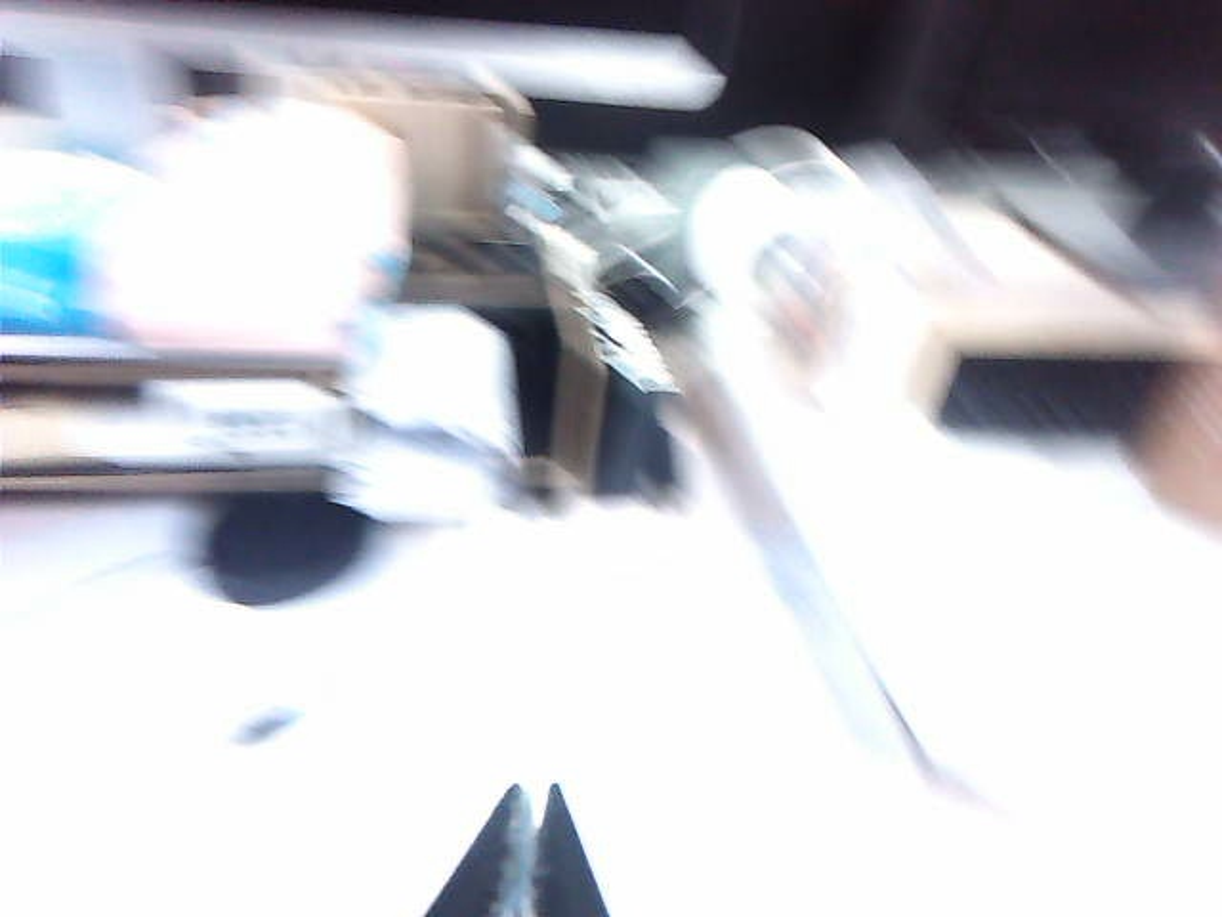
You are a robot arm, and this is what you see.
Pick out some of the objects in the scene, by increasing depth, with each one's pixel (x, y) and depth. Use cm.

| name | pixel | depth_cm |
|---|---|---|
| blue and white package | [50, 201] | 43.9 |
| black round object | [260, 549] | 47.6 |

